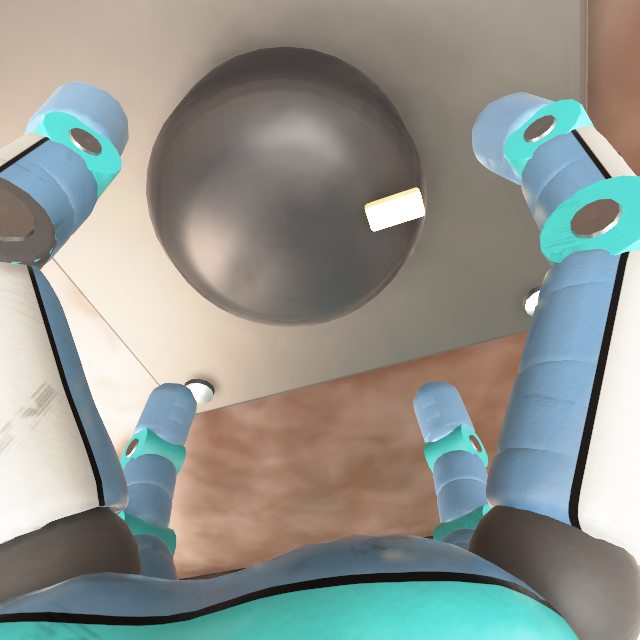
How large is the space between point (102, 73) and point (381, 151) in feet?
0.305

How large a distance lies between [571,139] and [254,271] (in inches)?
3.83

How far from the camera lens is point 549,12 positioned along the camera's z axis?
0.139 metres

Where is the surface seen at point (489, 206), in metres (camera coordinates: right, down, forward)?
(0.065, -0.043, 0.178)

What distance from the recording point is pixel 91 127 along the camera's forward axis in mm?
83

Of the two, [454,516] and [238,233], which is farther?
[238,233]

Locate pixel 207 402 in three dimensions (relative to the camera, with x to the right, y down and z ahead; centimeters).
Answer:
(-5.9, 4.3, 24.3)

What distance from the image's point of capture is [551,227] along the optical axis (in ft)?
0.212

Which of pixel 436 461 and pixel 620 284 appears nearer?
pixel 620 284

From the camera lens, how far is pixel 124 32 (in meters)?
0.141

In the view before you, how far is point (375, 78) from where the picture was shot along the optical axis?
150mm

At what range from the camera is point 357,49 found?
5.69 inches

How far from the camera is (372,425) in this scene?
27.4cm

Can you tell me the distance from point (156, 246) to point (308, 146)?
0.090 meters

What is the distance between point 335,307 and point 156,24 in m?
0.102

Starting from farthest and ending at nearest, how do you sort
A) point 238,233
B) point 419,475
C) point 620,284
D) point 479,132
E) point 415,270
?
point 419,475
point 415,270
point 238,233
point 479,132
point 620,284

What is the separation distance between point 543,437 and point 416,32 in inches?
5.38

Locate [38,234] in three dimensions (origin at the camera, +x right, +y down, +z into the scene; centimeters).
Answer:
(-3.6, -1.1, 6.0)

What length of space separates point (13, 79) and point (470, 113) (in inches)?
5.85

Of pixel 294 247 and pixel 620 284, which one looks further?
pixel 294 247

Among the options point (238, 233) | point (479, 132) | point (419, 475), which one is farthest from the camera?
point (419, 475)

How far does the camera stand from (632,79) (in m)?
0.158

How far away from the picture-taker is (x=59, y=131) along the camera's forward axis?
7.6 centimetres
